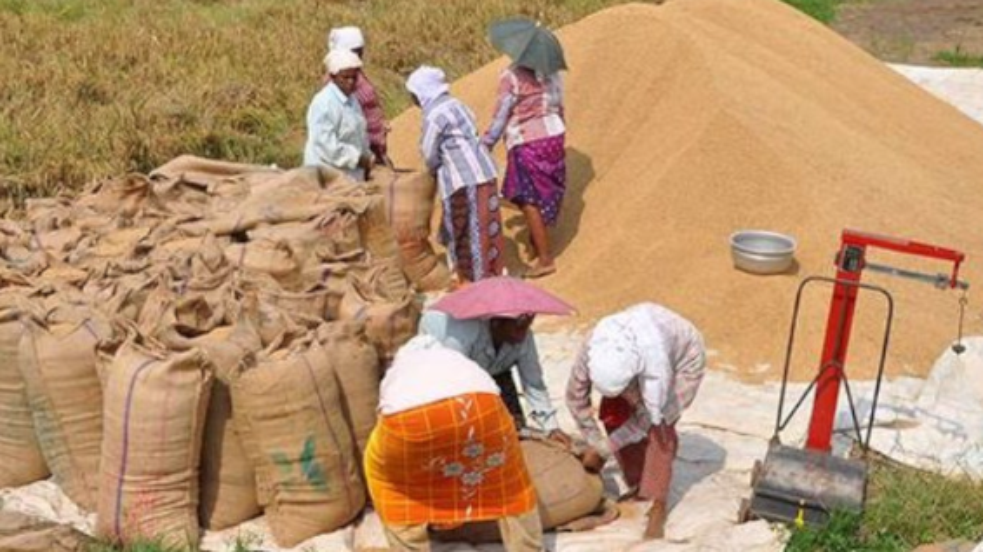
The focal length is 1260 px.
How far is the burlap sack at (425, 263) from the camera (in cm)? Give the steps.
Edges: (425, 240), (425, 292)
Physical size: about 27.5 cm
Size in the image = 292 - 240 = 52 px
Distance = focal length * physical size / size in the image = 1260 * 27.5 / 52 = 666.3 cm
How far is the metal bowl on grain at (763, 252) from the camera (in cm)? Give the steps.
Edges: (730, 251), (795, 251)
Physical size: about 31.6 cm
Size in the image = 795 - 730 = 65 px
Distance = focal length * physical size / size in the image = 1260 * 31.6 / 65 = 612.6 cm
